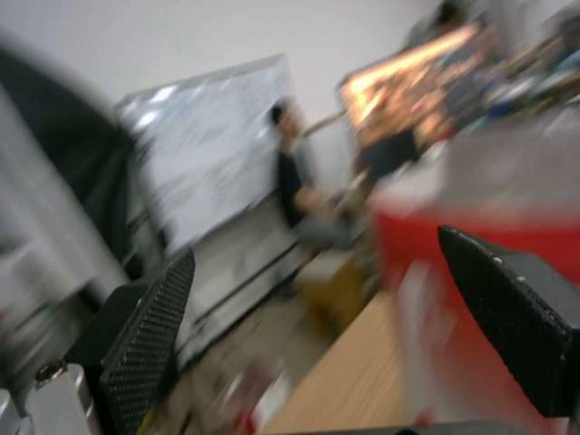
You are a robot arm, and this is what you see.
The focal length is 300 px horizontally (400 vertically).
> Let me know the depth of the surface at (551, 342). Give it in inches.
2.7 in.
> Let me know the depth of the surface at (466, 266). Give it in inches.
3.9 in.
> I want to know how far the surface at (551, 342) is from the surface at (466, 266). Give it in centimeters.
3.3 cm.
